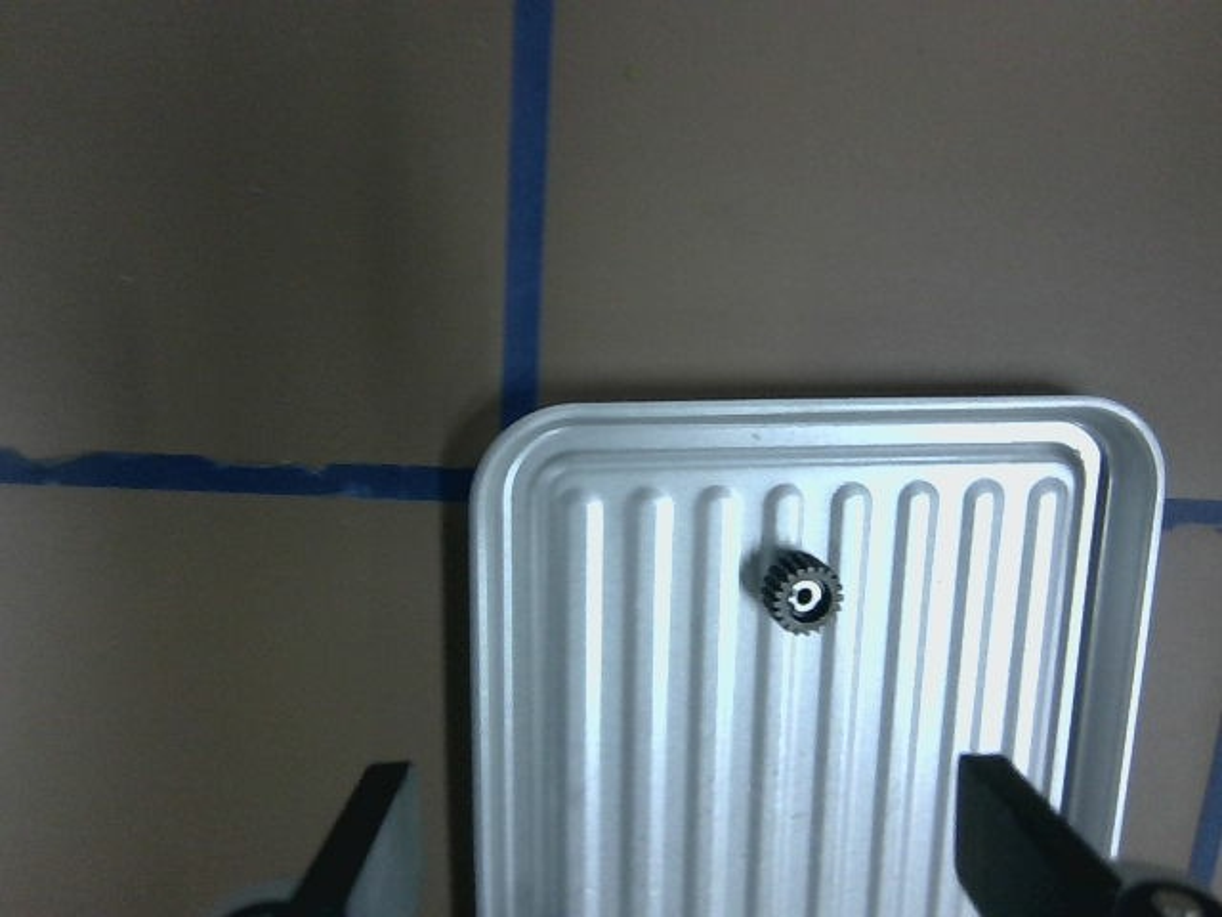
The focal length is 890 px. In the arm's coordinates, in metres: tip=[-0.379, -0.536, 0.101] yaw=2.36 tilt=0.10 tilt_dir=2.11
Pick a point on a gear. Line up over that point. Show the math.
Gear: at (804, 593)
Where the gripper would land: (620, 606)
Offset right in the image ≈ 0.054 m
Offset up in the image ≈ 0.002 m
Image right, in the arm's axes = (cos(yaw), sin(yaw)) = (cos(2.36), sin(2.36)) = (-0.710, 0.704)
Image up, in the arm's axes = (-sin(yaw), cos(yaw)) = (-0.704, -0.710)
Move = offset right × image right + offset up × image up = 0.054 × (-0.710, 0.704) + 0.002 × (-0.704, -0.710) = (-0.040, 0.037) m
New position = tip + move = (-0.379, -0.536) + (-0.040, 0.037) = (-0.419, -0.499) m
Distance to move = √((-0.040)² + 0.037²) = 0.054 m
Lined up before moving (within 0.02 m)? 0.054 ≥ 0.02, so no
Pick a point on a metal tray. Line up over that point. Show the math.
Metal tray: at (684, 755)
Where the gripper would land: (620, 606)
Offset right in the image ≈ 0.019 m
Offset up in the image ≈ -0.050 m
Image right, in the arm's axes = (cos(yaw), sin(yaw)) = (cos(2.36), sin(2.36)) = (-0.710, 0.704)
Image up, in the arm's axes = (-sin(yaw), cos(yaw)) = (-0.704, -0.710)
Move = offset right × image right + offset up × image up = 0.019 × (-0.710, 0.704) + (-0.050) × (-0.704, -0.710) = (0.022, 0.049) m
New position = tip + move = (-0.379, -0.536) + (0.022, 0.049) = (-0.357, -0.487) m
Distance to move = √(0.022² + 0.049²) = 0.054 m
Lined up before moving (within 0.02 m)? 0.054 ≥ 0.02, so no
